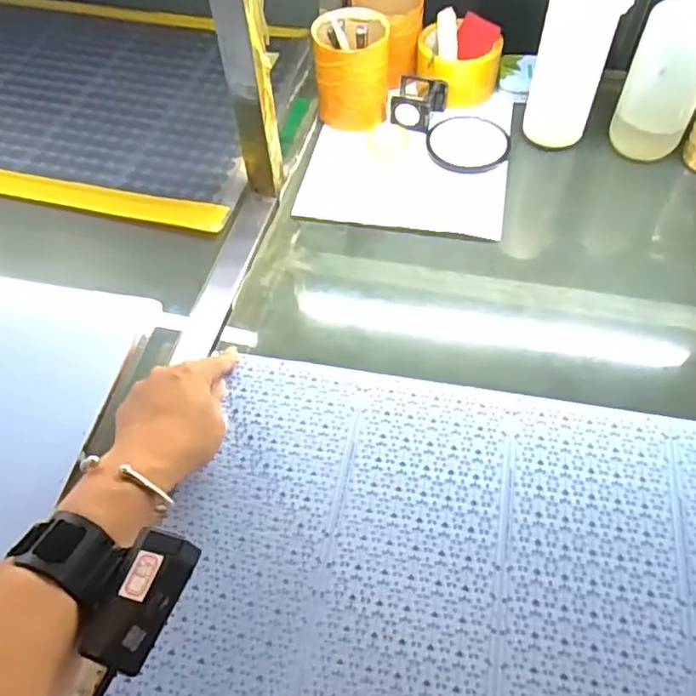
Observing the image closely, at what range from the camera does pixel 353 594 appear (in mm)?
422

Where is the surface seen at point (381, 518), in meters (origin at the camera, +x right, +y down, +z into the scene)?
(0.025, 0.125, 0.452)

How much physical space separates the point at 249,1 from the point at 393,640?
1.602ft

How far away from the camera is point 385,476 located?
1.542 feet

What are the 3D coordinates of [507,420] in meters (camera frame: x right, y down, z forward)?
(0.127, 0.058, 0.492)

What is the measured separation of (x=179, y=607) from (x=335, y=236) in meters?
0.369

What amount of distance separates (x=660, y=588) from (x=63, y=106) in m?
0.789

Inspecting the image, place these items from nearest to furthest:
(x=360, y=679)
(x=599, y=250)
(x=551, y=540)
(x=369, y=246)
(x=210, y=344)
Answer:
1. (x=360, y=679)
2. (x=551, y=540)
3. (x=210, y=344)
4. (x=369, y=246)
5. (x=599, y=250)

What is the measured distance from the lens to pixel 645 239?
73.9cm

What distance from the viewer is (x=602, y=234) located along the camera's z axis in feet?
2.457

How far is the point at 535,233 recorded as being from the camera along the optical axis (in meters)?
0.761

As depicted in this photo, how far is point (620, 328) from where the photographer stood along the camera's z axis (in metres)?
0.543

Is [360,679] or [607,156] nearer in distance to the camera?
[360,679]

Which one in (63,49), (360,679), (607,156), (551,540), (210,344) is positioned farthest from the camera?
(63,49)

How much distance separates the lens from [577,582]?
422mm

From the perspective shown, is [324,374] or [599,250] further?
[599,250]

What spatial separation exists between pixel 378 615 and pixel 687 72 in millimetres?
555

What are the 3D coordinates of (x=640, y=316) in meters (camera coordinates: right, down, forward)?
(0.260, -0.028, 0.548)

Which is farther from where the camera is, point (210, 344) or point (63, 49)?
point (63, 49)

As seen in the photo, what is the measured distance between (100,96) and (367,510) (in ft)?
2.022

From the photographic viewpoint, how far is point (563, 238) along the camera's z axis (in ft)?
2.507

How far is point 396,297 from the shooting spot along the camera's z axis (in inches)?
22.46

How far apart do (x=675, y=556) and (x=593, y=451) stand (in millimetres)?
89
